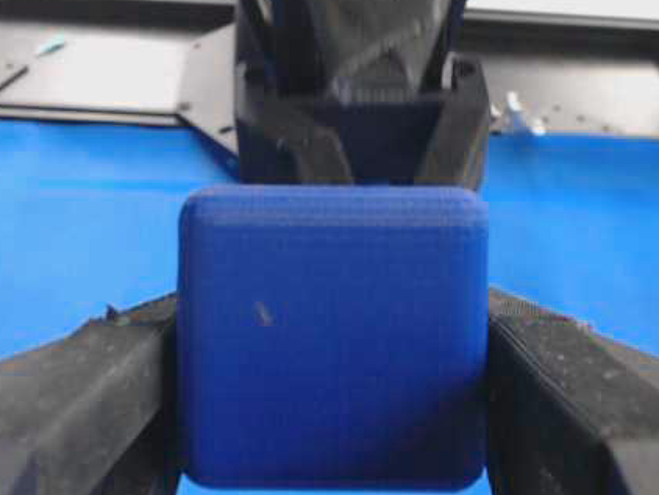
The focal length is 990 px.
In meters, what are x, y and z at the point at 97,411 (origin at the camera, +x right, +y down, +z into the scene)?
(-0.026, 0.019, 0.112)

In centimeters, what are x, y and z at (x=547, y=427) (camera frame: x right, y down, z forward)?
(2.5, 2.1, 11.3)

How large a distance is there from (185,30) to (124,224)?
0.240m

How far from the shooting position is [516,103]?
2.269 feet

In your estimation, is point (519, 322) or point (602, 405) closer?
point (602, 405)

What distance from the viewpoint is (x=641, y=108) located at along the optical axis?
0.744 meters

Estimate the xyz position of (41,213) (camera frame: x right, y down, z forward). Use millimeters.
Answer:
(-178, -21, 615)

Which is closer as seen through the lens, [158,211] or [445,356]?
[445,356]

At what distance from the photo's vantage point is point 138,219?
2.018ft

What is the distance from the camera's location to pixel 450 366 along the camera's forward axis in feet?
0.439

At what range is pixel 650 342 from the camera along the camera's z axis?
0.564 m

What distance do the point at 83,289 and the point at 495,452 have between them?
0.456m

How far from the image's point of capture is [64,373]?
0.375 ft

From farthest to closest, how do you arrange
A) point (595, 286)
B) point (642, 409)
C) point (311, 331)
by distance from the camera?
point (595, 286), point (311, 331), point (642, 409)

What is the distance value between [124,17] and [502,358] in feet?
2.346

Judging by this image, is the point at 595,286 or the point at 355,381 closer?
the point at 355,381

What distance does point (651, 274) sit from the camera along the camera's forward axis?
606mm

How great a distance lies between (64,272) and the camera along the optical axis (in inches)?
22.77

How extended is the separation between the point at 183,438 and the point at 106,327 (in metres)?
0.019

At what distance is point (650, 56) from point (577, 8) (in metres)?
0.099

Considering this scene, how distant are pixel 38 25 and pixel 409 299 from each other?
715 millimetres

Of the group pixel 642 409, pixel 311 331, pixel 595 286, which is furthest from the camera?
pixel 595 286

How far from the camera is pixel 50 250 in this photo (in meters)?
0.591
